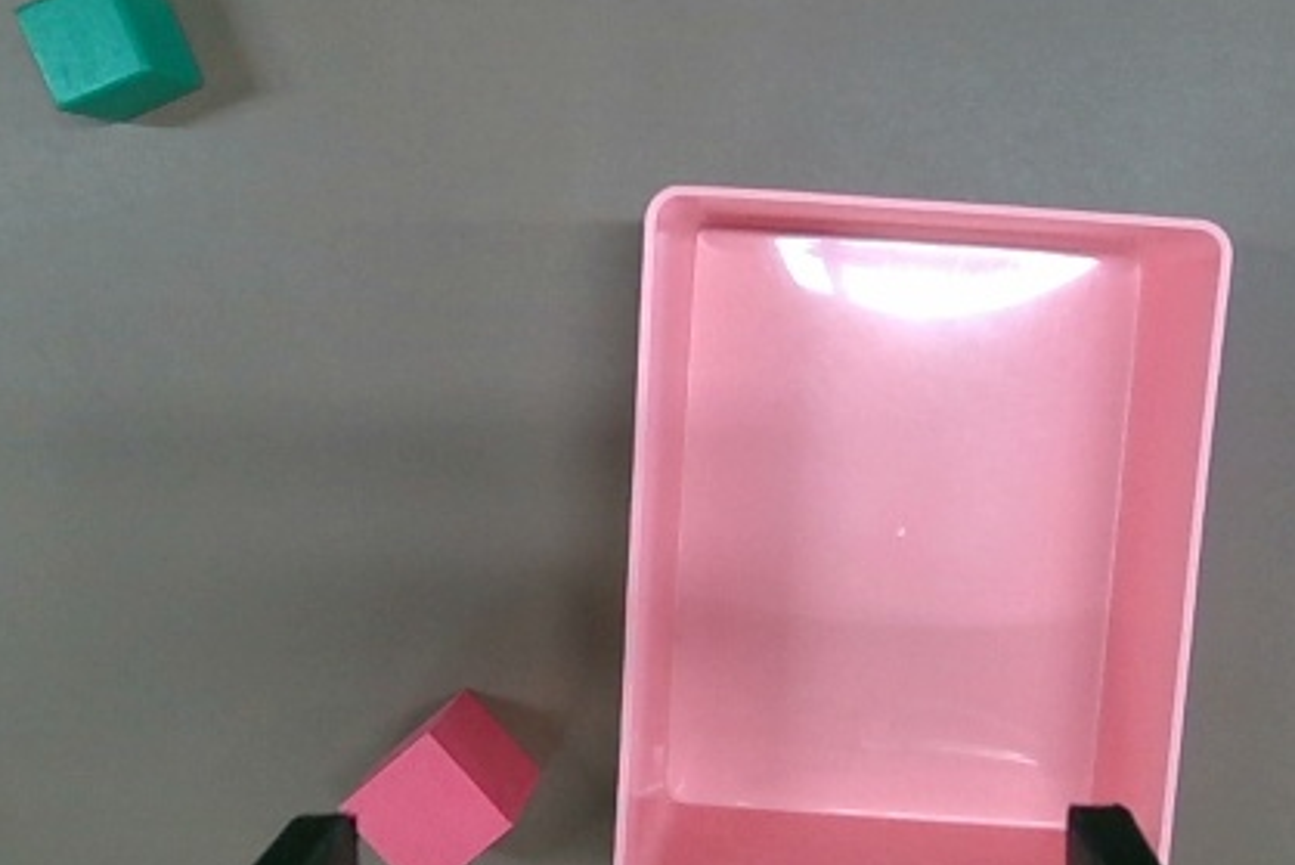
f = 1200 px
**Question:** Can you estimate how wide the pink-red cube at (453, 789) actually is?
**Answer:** roughly 8.0 cm

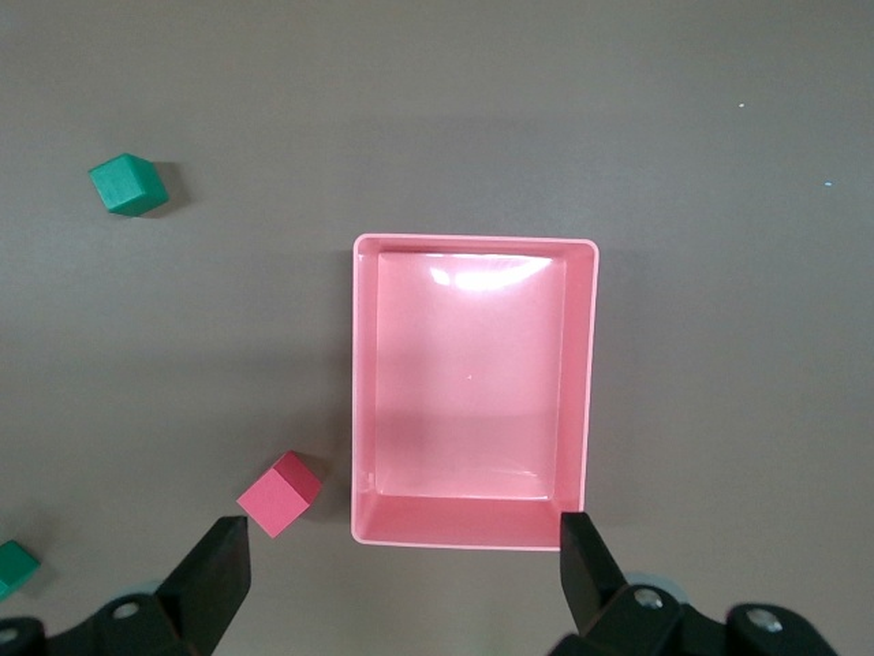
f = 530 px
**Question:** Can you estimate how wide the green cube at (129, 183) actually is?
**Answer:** roughly 6.4 cm

